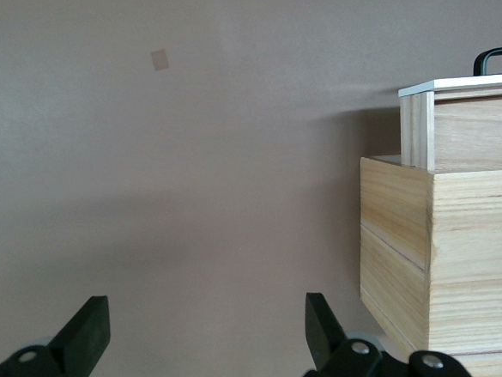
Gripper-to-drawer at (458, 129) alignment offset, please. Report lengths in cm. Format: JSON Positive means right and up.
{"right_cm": 30.4, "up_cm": 9.7}

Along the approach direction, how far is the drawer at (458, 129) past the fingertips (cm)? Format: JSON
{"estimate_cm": 27.1}

